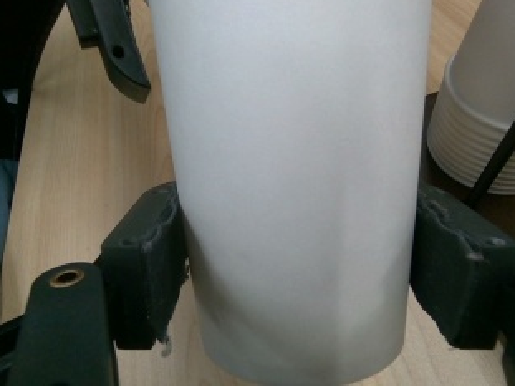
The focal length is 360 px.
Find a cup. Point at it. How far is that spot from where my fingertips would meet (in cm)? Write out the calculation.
Where the fingertips would meet: at (291, 207), depth ≈ 11.2 cm
Cup: at (293, 179), depth ≈ 6.6 cm
Ahead = object depth - fingertip depth = 6.6 - 11.2 = -4.6 cm
Right of the fingertips ≈ -0.3 cm
Down from the fingertips ≈ -0.8 cm
Distance = sqrt(ahead^2 + right^2 + down^2) = sqrt((-4.6)^2 + (-0.3)^2 + (-0.8)^2) = 4.7 cm
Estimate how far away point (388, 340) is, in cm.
8.4
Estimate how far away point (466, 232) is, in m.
0.07
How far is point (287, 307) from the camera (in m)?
0.07
